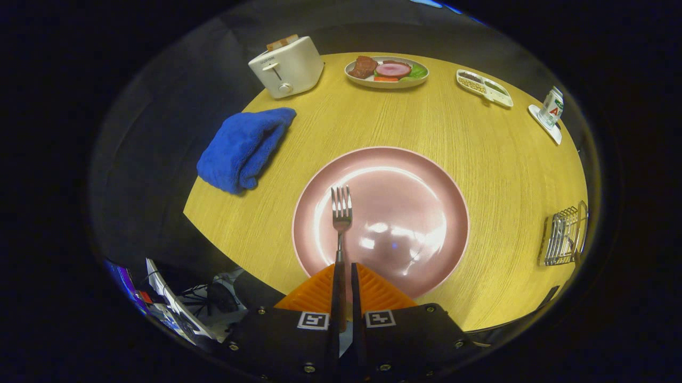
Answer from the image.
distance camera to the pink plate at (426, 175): 20.2 cm
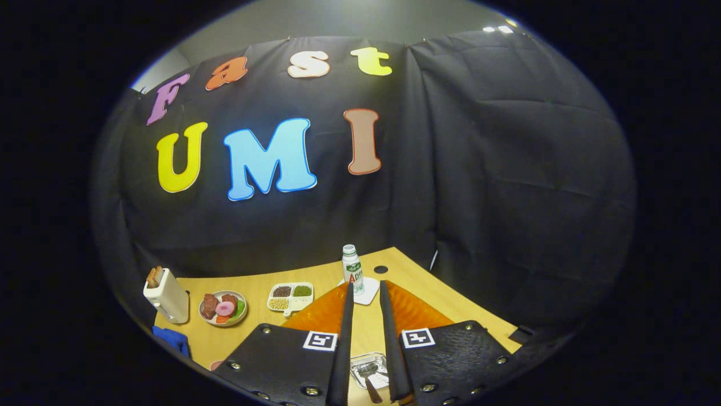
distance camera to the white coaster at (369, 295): 54.6 cm
